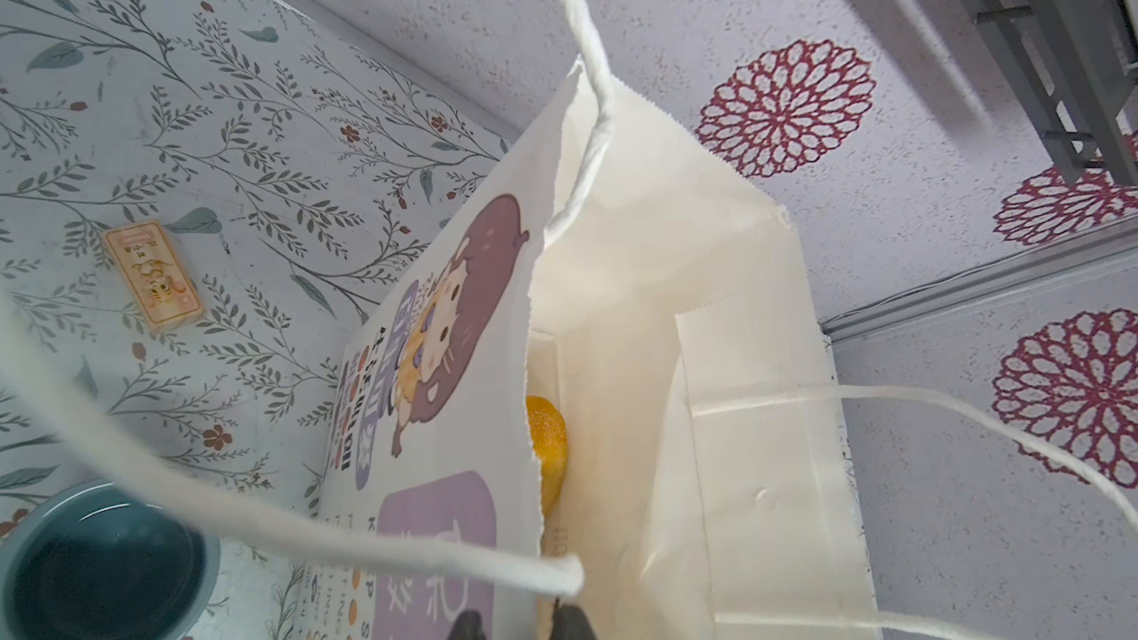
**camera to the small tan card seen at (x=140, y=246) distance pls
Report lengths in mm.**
approximately 294mm

